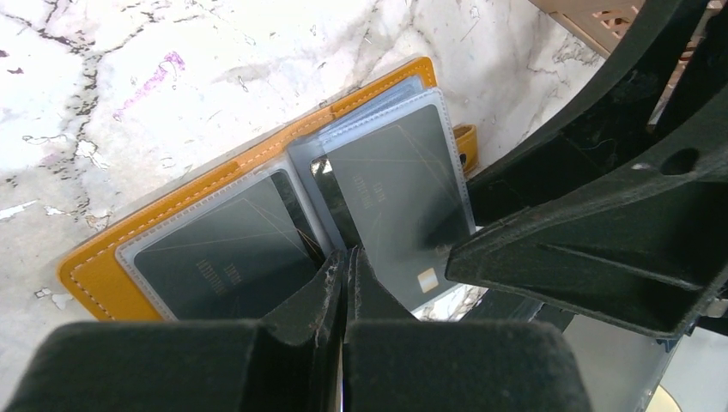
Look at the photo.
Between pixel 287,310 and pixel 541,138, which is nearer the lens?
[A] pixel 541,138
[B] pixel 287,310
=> B
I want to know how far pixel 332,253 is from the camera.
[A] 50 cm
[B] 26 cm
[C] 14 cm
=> C
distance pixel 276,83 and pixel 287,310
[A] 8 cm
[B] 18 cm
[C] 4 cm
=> A
